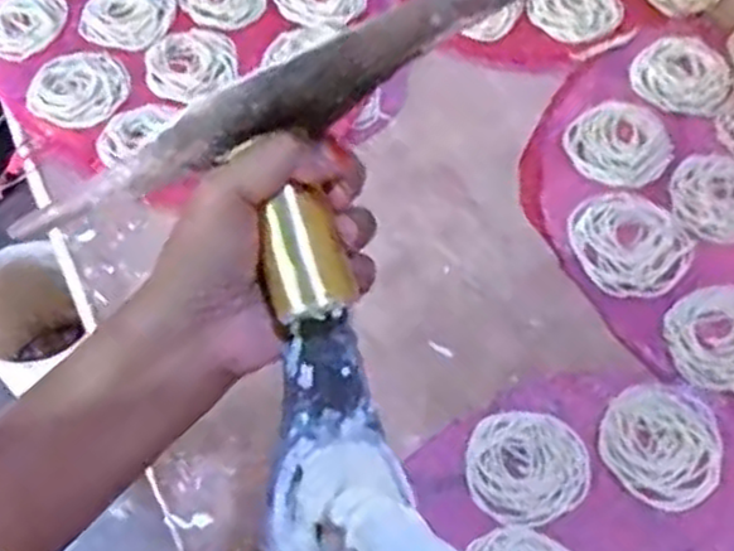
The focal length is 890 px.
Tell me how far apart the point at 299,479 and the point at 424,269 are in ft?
0.948

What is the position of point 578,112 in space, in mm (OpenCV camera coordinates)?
(162, -127, 727)

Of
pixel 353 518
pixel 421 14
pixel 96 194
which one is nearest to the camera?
pixel 421 14

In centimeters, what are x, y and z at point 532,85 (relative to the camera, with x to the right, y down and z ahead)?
(13.0, -15.3, 74.3)

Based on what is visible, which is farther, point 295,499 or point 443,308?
point 443,308

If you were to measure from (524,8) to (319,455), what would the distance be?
516 millimetres

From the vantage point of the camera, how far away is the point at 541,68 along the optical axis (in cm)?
75.2

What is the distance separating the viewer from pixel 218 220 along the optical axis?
34.6cm

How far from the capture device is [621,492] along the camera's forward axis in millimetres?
570

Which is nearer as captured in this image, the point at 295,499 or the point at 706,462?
the point at 295,499

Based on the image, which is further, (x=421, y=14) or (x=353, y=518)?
(x=353, y=518)

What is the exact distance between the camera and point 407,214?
25.94 inches

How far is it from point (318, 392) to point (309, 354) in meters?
0.017

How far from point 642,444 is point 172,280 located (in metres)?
0.356

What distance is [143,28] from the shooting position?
738mm

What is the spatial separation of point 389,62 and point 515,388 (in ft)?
1.065

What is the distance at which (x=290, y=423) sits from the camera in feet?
1.244

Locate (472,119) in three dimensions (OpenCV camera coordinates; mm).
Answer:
(81, -123, 722)

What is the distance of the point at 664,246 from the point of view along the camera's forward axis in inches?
26.02

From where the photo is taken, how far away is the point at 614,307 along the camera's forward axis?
63.9 cm

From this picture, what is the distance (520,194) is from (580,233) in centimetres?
5.3

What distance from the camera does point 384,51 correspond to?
1.079 feet

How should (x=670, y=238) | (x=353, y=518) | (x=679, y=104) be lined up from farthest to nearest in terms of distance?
(x=679, y=104), (x=670, y=238), (x=353, y=518)
